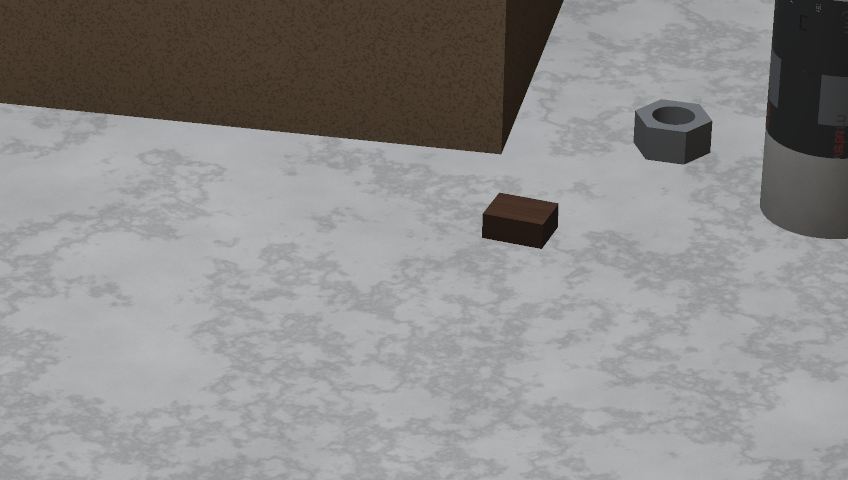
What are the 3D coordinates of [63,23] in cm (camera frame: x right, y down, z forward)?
(-17.1, -10.3, 146.5)

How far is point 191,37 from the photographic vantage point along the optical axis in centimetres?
145.5

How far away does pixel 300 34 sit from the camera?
1443 millimetres

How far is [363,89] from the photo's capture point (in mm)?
1450

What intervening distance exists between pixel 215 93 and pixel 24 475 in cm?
32.0

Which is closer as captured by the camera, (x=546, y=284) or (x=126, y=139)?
(x=546, y=284)

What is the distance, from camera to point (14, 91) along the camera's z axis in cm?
148.7

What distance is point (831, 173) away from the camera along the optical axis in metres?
1.37

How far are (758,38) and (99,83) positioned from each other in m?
0.34

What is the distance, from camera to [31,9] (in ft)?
4.81

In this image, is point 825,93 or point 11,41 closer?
point 825,93

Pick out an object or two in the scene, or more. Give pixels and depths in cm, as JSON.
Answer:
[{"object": "nut", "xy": [672, 131], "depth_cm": 143.8}]

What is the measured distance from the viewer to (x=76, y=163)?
1.44 metres

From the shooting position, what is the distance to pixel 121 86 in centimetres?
147.4

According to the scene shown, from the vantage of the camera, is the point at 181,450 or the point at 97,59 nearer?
the point at 181,450

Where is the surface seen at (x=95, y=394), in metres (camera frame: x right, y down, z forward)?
(-0.133, 0.062, 1.250)

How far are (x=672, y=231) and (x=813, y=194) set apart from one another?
65mm

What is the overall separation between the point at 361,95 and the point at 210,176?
0.273 ft
